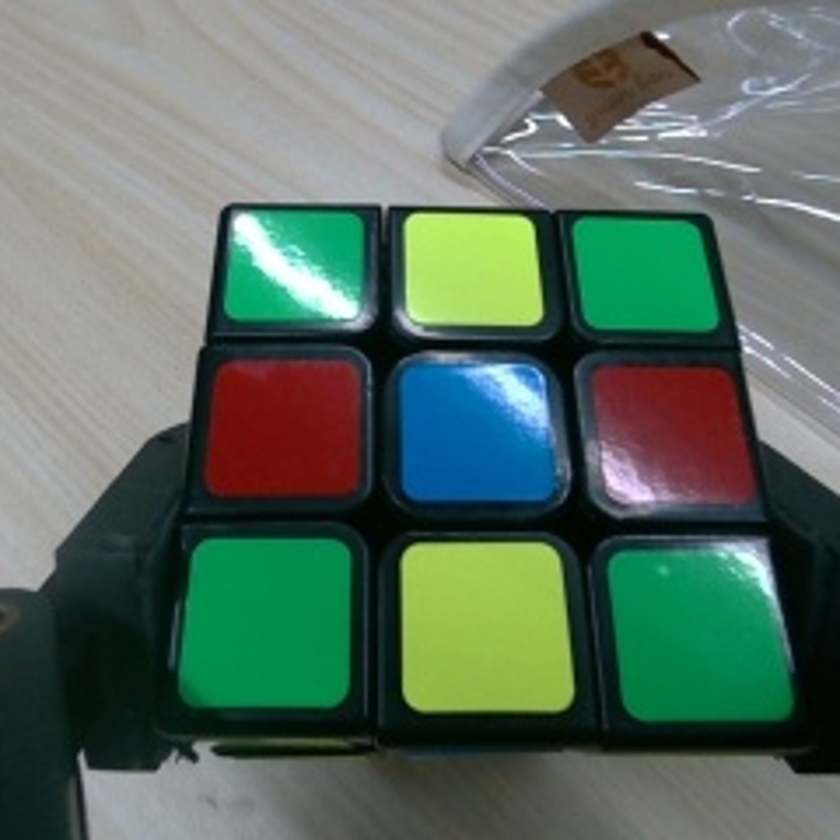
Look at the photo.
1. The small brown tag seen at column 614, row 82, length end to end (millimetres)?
Estimated 27mm.
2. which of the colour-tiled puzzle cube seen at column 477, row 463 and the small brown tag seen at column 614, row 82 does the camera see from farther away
I think the small brown tag.
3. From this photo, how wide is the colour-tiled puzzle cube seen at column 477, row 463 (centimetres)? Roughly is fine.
Somewhere near 5cm.
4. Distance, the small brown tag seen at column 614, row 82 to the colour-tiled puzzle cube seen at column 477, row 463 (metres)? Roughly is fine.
I get 0.13m.
